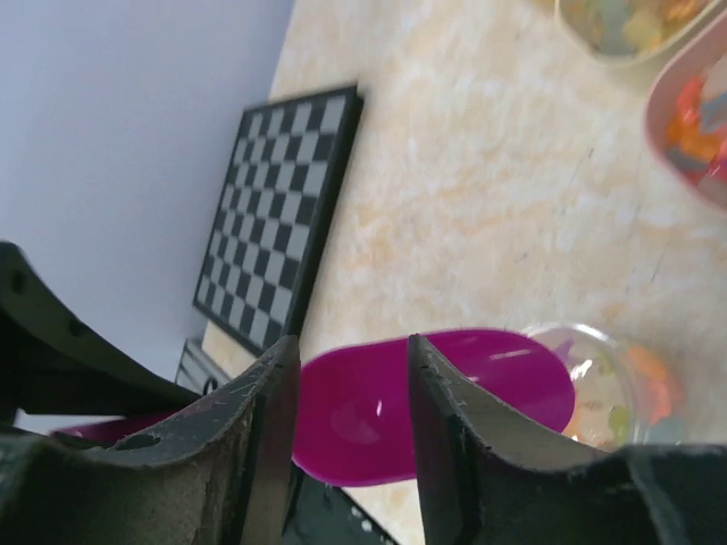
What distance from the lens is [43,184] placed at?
64.2 centimetres

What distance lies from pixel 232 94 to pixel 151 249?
0.27 meters

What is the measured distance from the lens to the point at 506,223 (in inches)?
13.78

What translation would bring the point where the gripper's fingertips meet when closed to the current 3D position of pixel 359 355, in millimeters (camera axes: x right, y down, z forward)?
(2, 12, 49)

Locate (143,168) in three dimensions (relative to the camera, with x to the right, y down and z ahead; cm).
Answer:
(-31.7, -15.0, 70.8)

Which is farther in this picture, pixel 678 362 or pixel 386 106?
pixel 386 106

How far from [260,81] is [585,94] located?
1.896 ft

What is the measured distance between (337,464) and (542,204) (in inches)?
8.87

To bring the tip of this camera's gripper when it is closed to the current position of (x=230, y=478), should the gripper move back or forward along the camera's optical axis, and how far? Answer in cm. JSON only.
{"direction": "back", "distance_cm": 8.1}

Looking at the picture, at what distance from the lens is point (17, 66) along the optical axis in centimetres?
60.5

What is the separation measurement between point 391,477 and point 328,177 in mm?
375

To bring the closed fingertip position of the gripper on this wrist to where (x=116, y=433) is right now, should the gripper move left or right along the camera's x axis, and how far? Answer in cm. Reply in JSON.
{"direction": "left", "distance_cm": 10.0}

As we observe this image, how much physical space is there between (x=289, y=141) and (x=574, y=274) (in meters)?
0.41

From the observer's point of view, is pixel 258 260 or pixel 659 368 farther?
pixel 258 260

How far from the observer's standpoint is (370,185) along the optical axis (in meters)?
0.49

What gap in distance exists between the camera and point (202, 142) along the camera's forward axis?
2.453 feet

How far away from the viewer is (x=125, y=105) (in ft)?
2.23

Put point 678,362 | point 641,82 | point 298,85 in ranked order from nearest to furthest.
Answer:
point 678,362 < point 641,82 < point 298,85

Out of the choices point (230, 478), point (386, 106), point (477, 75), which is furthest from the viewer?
point (386, 106)

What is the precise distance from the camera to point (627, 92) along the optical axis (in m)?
0.30

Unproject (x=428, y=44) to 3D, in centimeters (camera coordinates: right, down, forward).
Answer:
(6.2, -21.4, 46.1)

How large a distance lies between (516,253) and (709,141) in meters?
0.13

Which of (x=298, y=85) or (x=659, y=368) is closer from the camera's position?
(x=659, y=368)

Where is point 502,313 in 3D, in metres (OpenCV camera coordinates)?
(0.096, 0.028, 0.337)

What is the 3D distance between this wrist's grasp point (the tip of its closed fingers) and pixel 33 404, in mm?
137

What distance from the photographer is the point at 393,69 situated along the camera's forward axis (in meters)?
0.50

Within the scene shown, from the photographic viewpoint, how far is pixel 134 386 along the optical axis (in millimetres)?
191
